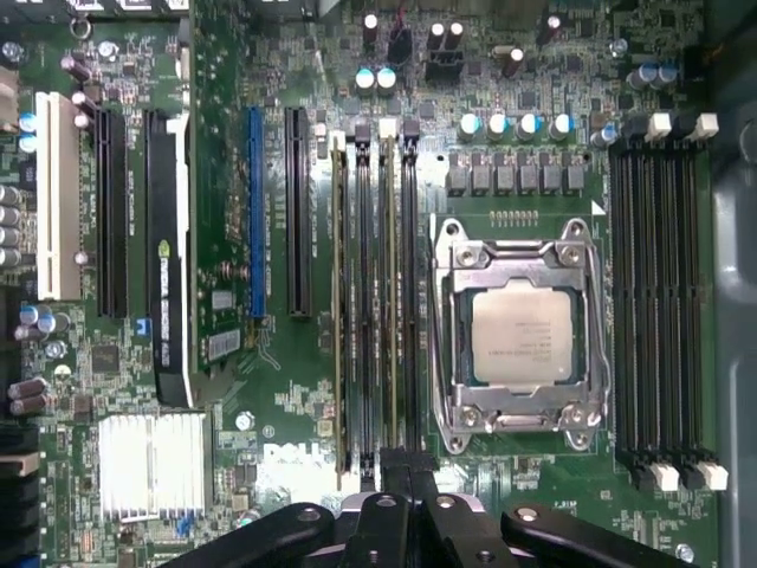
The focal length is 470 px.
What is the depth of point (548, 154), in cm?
20.8
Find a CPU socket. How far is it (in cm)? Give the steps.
Pixel: (516, 328)
Endpoints: (519, 240), (519, 431)
Size in pixels = 431 - 240 = 191 px
Physical size ≈ 8.3 cm
Distance from the camera = focal length * physical size / size in pixels = 470 * 8.3 / 191 = 20.4 cm
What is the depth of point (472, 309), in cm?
20.2
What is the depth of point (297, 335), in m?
0.207
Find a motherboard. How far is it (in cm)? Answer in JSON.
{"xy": [309, 241], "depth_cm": 20.6}
